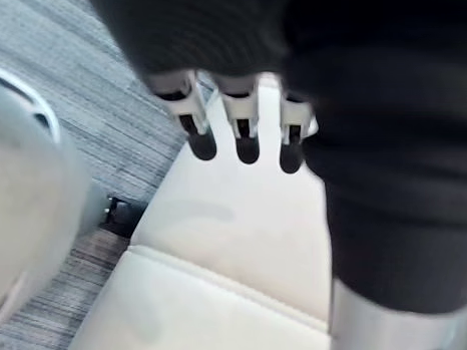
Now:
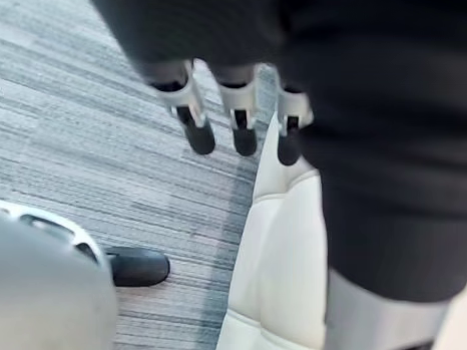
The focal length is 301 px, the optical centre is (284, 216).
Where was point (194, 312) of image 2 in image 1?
[101, 251]
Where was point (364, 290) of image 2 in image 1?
on the gripper
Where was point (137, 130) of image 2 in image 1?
[86, 50]
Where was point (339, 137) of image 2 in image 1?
on the gripper
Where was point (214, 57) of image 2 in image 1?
on the gripper
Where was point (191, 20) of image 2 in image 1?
on the gripper
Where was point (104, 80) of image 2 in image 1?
out of view
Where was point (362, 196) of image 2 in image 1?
on the gripper
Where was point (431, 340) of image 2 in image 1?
on the gripper
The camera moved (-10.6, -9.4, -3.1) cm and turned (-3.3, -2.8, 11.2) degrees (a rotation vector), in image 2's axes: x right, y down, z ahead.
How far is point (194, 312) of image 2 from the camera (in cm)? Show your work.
In image 1: (101, 251)
Lens distortion: small
Corrected for the turn = (101, 251) rotated by (3.3, 2.8, -11.2) degrees = (130, 265)
Parallax in x = 130 - 194 = -64 px
Pixels from centre = 130 - 284 = -154 px
Depth = (focal length × move right - pixels from centre × move ahead) / parallax = (301 × (-10.6) - (-154) × (-3.1)) / (-64) = (-3190.6 - 477.4) / (-64) = -3668 / (-64) = 57.3 cm
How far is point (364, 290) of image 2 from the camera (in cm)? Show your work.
In image 1: it moves with the camera, so can't triangulate
Depth by eye ≈ 6.3 cm
